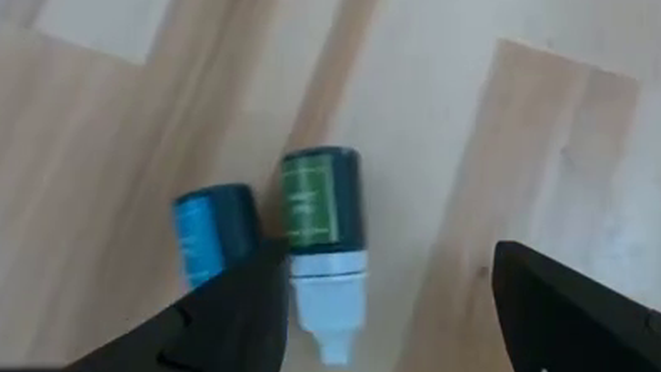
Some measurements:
Query: distance from camera to the white cap at (331, 299)?
Result: Roughly 4.9 in
Query: I want to know how far the spot at pixel (439, 211) is from the camera.
Result: Roughly 5.3 in
Query: Camera distance of the spot at pixel (404, 239)?
Result: Roughly 5.3 in
Query: Estimate the distance that separates the spot at pixel (117, 267) and the spot at pixel (409, 175).
Result: Roughly 3.0 in
Query: What's the camera's distance to the spot at pixel (436, 326)?
Result: Roughly 5.2 in
Query: How far apart, point to point, are the spot at pixel (399, 196) and the white cap at (331, 299)?
Result: Roughly 1.2 in
Query: Give the depth of the spot at pixel (142, 104) relative to the camera.
Result: Roughly 5.6 in
Query: What is the distance between the camera and the spot at pixel (399, 196)?
Result: Roughly 5.3 in
